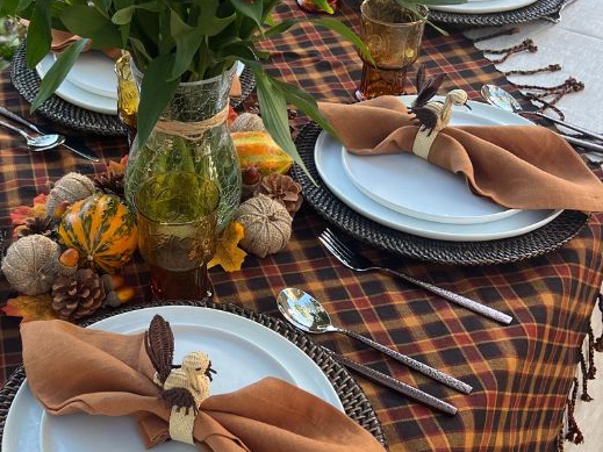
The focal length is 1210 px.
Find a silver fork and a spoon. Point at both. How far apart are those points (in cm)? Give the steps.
Silver fork: pixel (366, 267), depth ≈ 115.6 cm
Spoon: pixel (321, 323), depth ≈ 109.1 cm
Gap in the image plane ≈ 7.1 cm
Depth gap = 115.6 − 109.1 = 6.5 cm
Straight-line distance = √(gap in the image plane² + depth gap²) = √(7.1² + 6.5²) = 9.6 cm
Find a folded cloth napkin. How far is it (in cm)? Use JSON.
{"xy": [227, 429], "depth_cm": 92.5}
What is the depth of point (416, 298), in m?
1.121
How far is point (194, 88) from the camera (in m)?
1.043
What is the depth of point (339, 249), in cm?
117.9
